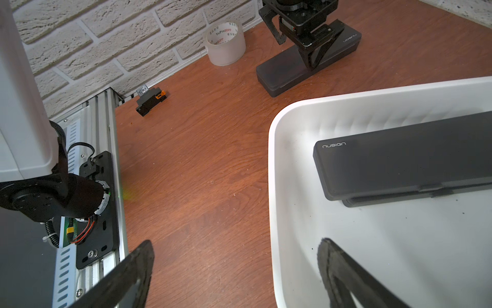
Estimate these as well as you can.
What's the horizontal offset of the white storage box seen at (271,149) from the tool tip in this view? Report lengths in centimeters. 4.1 to the right
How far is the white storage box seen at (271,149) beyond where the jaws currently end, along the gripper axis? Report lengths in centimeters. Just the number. 13.2
